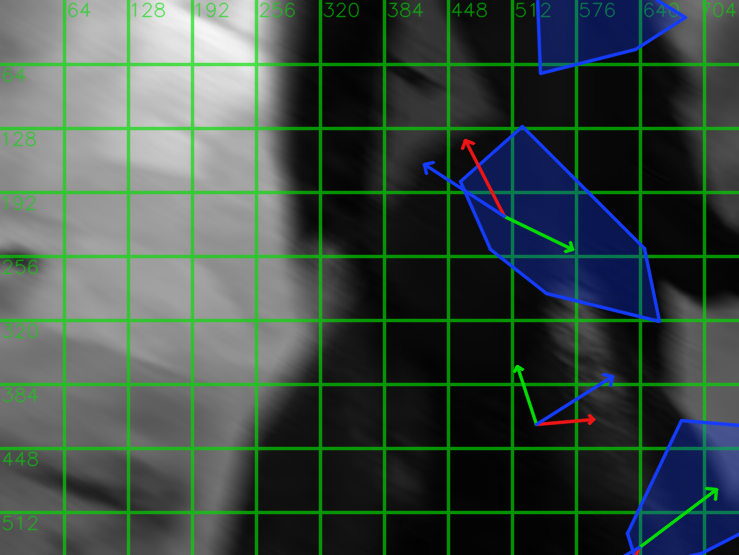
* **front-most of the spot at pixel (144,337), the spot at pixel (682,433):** spot at pixel (682,433)
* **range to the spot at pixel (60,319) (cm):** 91.4
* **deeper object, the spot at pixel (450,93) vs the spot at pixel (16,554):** spot at pixel (16,554)
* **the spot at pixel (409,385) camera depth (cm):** 6.1
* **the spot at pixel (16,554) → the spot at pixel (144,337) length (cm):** 24.7
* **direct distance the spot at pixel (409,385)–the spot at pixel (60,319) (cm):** 92.6
